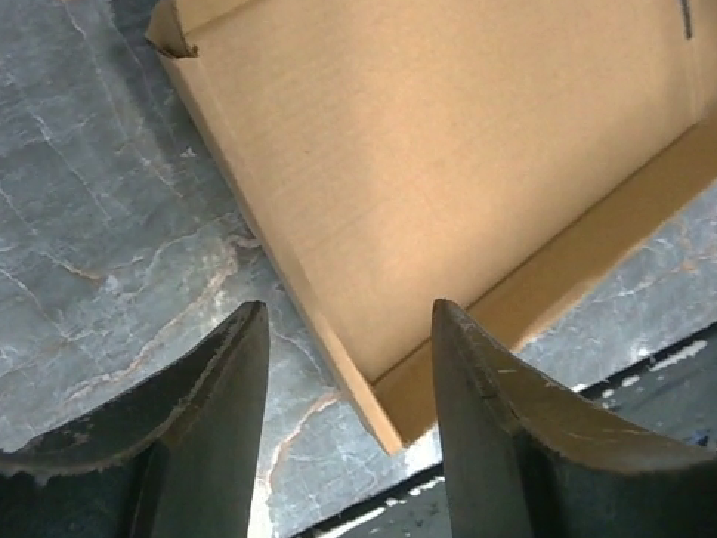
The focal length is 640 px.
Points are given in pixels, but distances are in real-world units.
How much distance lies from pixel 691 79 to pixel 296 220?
19.0 cm

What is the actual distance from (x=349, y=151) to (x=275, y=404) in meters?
0.084

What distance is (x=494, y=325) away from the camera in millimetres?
226

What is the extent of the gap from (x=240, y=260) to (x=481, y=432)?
0.113 m

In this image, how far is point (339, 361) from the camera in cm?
18.3

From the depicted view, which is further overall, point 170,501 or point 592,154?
point 592,154

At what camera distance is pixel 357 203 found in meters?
0.197

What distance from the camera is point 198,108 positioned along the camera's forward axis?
151mm

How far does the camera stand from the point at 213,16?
15.8 centimetres

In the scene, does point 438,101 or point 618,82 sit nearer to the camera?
point 438,101

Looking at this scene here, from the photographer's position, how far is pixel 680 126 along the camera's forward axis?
0.893ft

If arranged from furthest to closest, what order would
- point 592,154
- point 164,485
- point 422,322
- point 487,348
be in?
1. point 592,154
2. point 422,322
3. point 487,348
4. point 164,485

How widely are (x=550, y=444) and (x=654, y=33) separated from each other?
229 mm

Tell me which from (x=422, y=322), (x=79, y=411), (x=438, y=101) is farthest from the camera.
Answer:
(x=422, y=322)

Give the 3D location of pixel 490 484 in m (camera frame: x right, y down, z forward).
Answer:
(0.017, 0.027, 0.083)

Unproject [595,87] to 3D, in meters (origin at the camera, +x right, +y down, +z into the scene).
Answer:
(0.089, -0.068, 0.238)

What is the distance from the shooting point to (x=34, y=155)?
0.488ft

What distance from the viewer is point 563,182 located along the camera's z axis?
0.244m

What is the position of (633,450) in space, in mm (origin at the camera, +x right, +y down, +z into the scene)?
(28, 18, 66)

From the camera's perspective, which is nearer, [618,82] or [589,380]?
[618,82]

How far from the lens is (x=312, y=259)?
0.636ft

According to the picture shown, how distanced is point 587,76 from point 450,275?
3.60 inches

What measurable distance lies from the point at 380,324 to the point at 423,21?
0.098m
